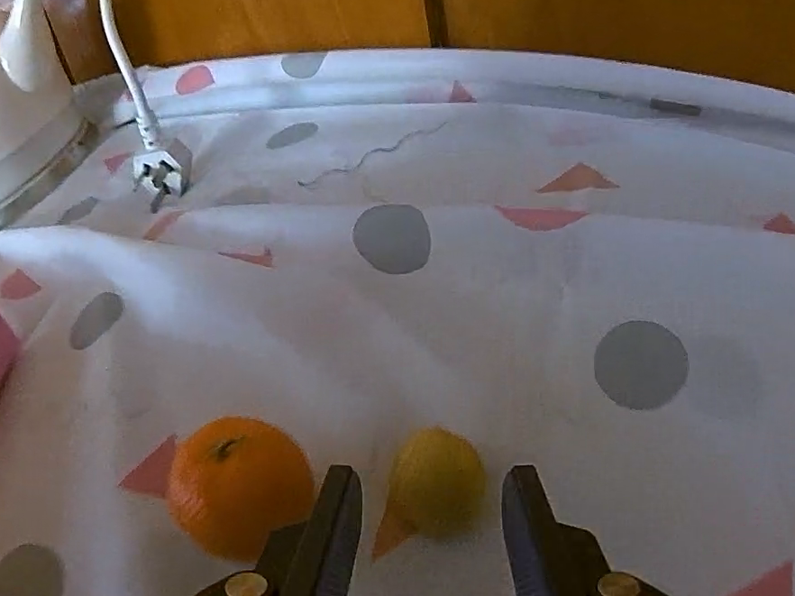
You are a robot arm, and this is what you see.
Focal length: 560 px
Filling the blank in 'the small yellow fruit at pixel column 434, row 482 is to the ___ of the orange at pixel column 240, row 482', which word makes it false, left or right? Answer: left
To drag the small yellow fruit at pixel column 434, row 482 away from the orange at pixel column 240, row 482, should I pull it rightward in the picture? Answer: yes
